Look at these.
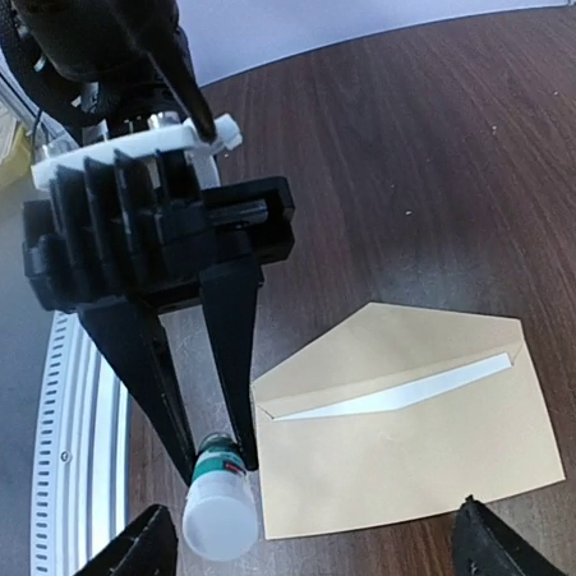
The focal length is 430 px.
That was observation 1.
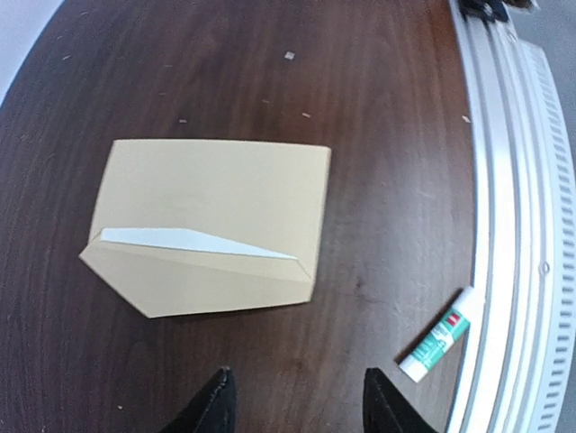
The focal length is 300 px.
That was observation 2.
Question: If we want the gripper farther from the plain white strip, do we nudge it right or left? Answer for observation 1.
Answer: left

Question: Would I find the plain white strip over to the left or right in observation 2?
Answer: left

